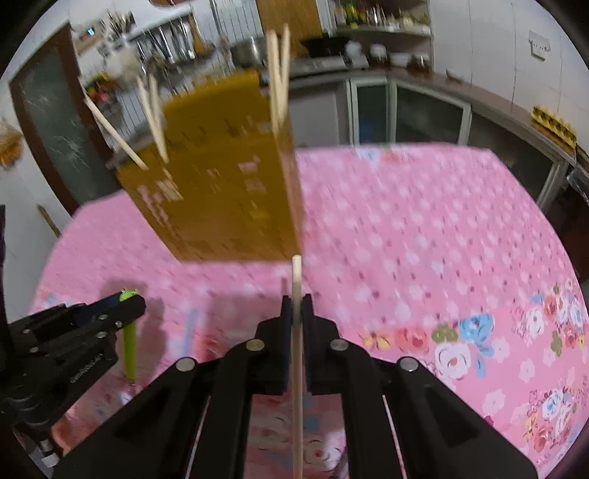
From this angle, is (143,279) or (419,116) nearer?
(143,279)

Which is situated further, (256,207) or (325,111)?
(325,111)

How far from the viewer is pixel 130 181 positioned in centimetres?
15.6

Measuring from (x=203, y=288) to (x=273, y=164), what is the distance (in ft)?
0.484

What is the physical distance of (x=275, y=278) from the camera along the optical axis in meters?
0.214

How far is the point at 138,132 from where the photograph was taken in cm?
94.1

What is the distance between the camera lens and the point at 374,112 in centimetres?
113.6

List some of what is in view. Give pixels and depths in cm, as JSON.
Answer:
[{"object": "single wooden chopstick", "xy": [297, 354], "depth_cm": 11.4}]

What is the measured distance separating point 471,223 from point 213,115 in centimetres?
31.4

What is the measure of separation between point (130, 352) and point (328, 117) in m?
1.299

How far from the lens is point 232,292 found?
211 millimetres

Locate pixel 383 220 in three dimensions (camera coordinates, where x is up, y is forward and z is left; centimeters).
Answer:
(2.4, 23.9, -9.9)

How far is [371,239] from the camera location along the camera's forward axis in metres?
0.223

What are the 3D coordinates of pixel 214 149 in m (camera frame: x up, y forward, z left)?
(0.062, 0.135, 0.054)

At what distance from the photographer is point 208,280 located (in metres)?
0.224

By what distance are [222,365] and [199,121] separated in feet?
0.706

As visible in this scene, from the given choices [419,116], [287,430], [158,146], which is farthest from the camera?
[419,116]

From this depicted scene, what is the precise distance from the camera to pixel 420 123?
102.4 cm
